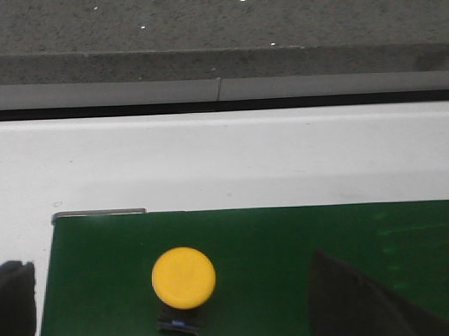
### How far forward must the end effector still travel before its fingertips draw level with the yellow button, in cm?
13.5

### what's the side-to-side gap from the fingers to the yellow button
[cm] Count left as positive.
-1.0

